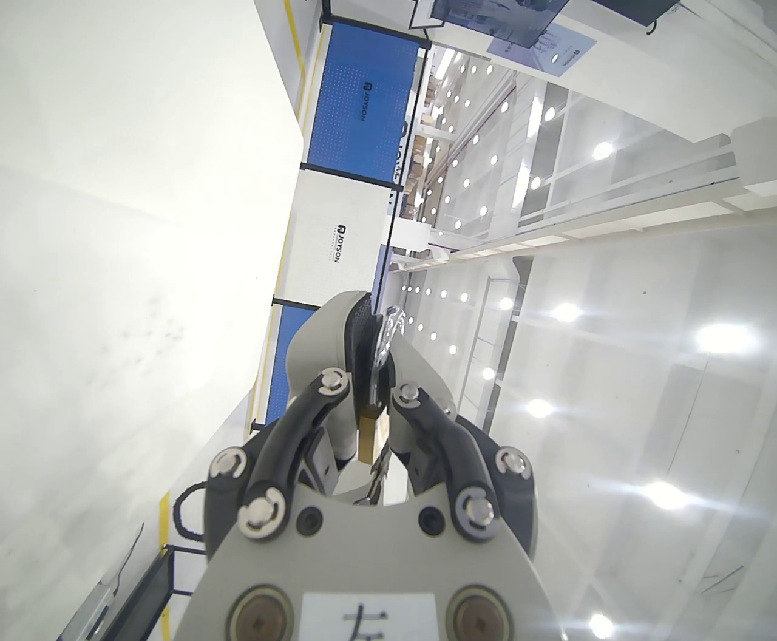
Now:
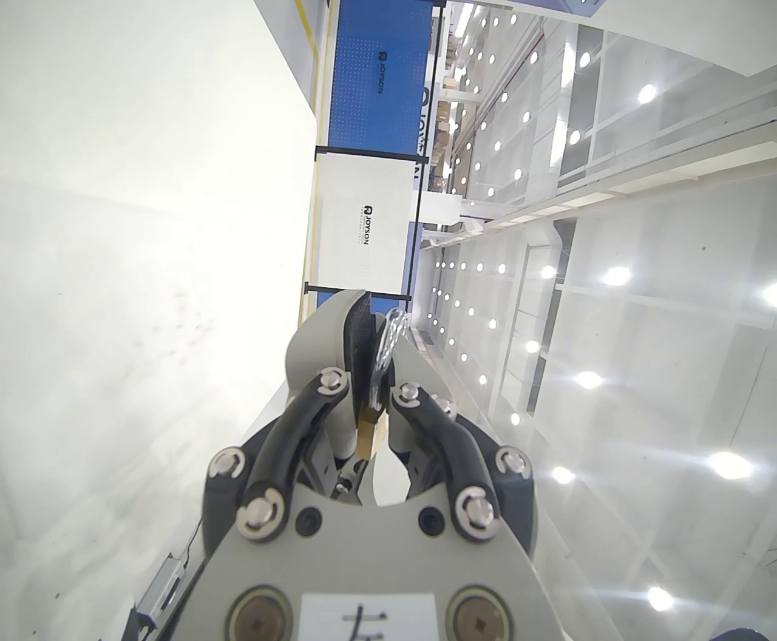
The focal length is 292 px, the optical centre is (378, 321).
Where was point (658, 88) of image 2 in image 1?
[613, 146]
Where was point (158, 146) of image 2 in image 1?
[153, 149]
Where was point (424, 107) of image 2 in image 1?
[402, 138]
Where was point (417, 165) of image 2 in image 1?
[392, 192]
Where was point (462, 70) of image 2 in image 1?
[439, 110]
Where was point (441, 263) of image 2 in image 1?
[407, 287]
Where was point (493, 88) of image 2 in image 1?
[466, 130]
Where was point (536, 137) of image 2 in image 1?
[502, 179]
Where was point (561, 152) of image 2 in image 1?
[523, 195]
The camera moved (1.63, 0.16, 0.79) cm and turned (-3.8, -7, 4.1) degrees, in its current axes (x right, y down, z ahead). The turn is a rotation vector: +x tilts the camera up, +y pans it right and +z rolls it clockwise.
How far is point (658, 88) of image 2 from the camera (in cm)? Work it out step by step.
In image 1: (613, 146)
Lens distortion: too large to triangulate
Estimated depth ≈ 503.7 cm
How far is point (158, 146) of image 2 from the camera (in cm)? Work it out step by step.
In image 1: (153, 149)
Lens distortion: too large to triangulate
Estimated depth ≈ 21.5 cm
